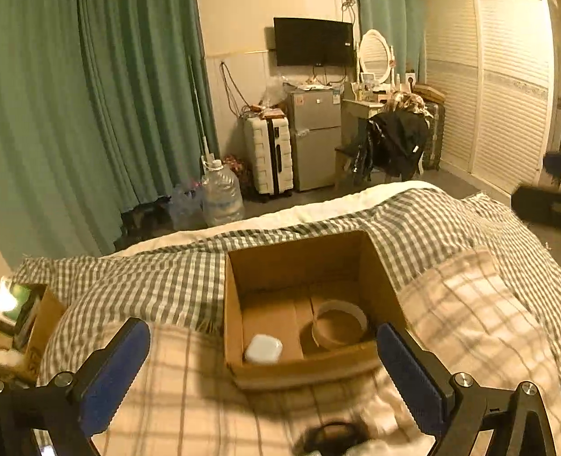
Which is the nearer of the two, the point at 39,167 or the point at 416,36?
the point at 39,167

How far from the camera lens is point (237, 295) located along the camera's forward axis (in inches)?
17.10

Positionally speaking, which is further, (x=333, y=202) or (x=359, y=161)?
(x=359, y=161)

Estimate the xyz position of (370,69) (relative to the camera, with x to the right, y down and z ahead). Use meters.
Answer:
(0.857, -1.475, 2.171)

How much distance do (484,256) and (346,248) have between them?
278 millimetres

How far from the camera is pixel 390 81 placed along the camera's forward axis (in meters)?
2.268

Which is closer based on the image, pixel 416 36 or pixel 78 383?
pixel 78 383

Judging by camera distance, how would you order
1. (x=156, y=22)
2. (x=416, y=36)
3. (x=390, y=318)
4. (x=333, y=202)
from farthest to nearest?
(x=416, y=36) → (x=156, y=22) → (x=333, y=202) → (x=390, y=318)

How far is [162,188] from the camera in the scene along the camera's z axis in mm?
2239

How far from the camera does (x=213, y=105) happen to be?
204.5cm

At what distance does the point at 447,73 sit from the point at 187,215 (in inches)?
109.85

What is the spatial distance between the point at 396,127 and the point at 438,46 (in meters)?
1.791

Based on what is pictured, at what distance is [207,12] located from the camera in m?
1.625

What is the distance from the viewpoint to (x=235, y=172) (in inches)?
79.67

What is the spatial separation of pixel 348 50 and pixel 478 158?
1.567 meters

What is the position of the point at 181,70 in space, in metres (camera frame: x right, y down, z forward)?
(-0.758, -1.267, 1.832)

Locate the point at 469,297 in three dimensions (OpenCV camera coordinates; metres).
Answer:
(0.303, 0.105, 0.354)

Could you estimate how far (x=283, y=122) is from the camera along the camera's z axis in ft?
6.059

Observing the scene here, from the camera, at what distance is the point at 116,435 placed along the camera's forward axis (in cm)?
20.6

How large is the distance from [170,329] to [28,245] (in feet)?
2.879

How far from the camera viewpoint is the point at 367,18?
1.926 metres

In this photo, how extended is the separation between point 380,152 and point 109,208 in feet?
6.161

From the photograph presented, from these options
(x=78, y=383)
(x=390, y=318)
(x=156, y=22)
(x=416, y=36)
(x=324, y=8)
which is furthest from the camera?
(x=416, y=36)
